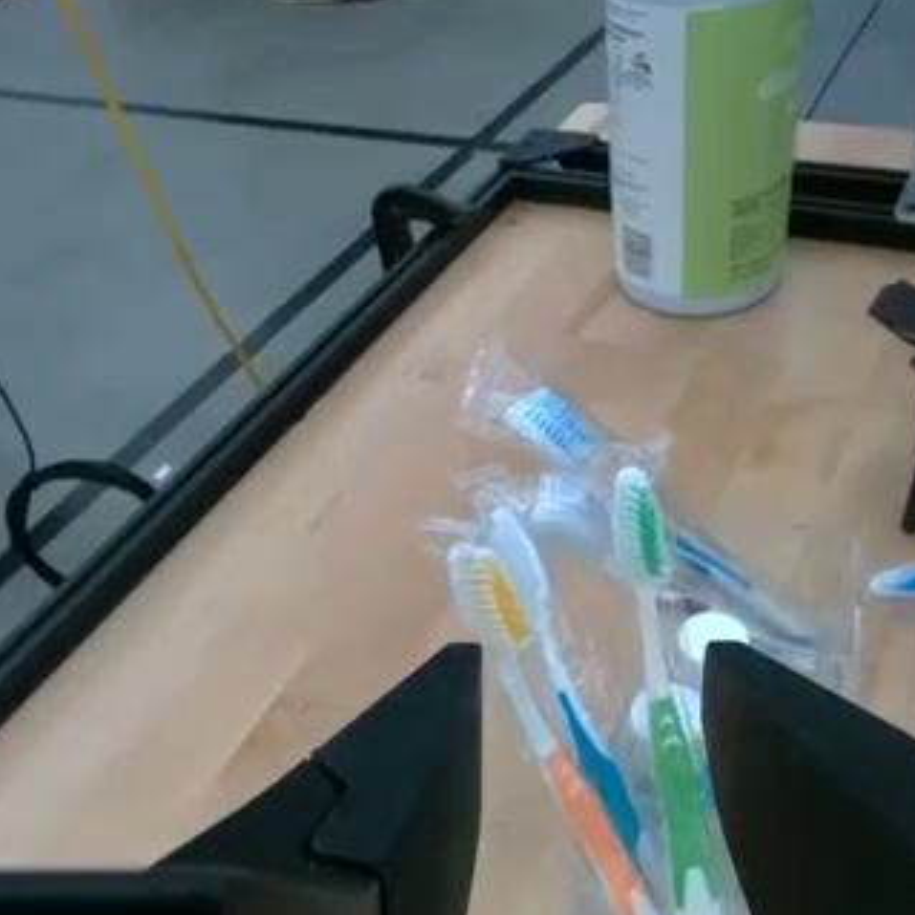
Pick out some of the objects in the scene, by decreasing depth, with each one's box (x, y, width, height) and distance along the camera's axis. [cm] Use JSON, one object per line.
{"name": "clear plastic wrapper", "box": [462, 344, 209, 132], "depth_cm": 54.7}
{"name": "clear plastic wrapper", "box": [416, 516, 63, 43], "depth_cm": 47.7}

